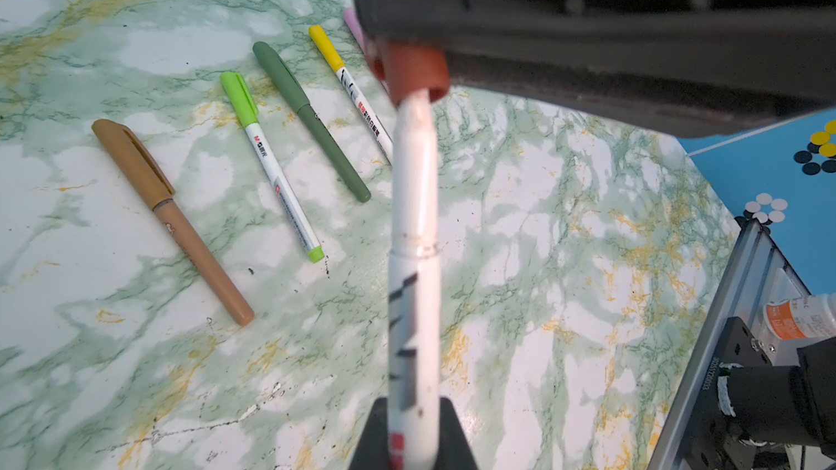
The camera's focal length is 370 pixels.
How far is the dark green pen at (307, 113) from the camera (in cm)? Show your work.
True size ~ 13.8 cm
Opposite edges: (257, 42), (368, 200)
Size in pixels = sqrt((368 - 257)**2 + (200 - 42)**2) = 193 px
Depth = focal length * true size / size in pixels = 370 * 13.8 / 193 = 26.5 cm
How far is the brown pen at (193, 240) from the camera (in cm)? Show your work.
True size ~ 13.8 cm
Opposite edges: (104, 119), (251, 320)
Size in pixels = sqrt((251 - 104)**2 + (320 - 119)**2) = 249 px
Depth = focal length * true size / size in pixels = 370 * 13.8 / 249 = 20.5 cm
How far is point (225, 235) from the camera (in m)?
0.23
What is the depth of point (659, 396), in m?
0.35
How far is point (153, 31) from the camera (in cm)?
25.8
